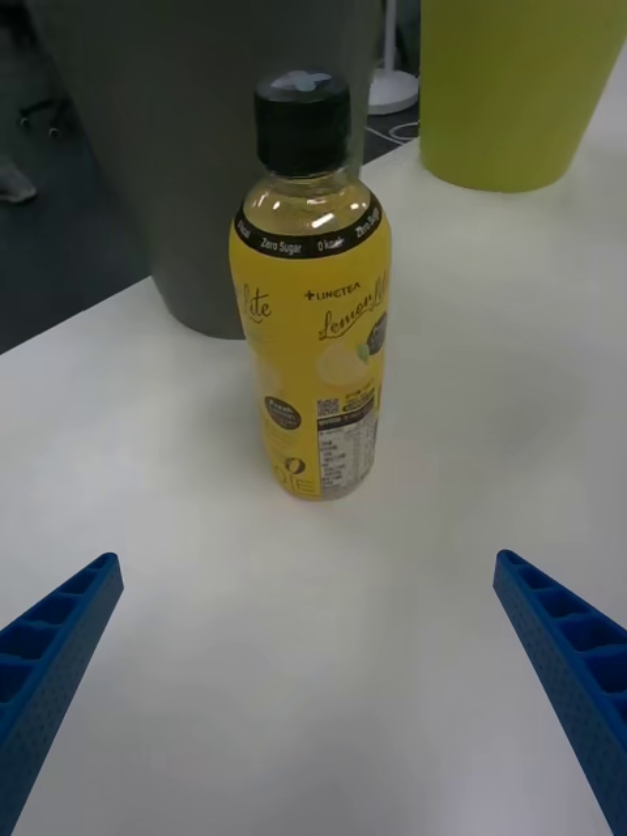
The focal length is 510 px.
Any idea how wide the bottle at (310, 263) is?
approx. 58 mm
